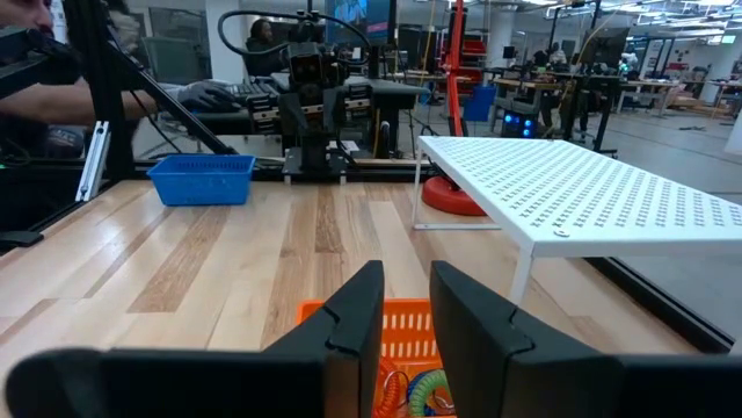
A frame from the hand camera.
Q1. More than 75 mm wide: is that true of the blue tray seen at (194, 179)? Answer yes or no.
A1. Yes.

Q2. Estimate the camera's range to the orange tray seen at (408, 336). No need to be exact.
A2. 308 mm.

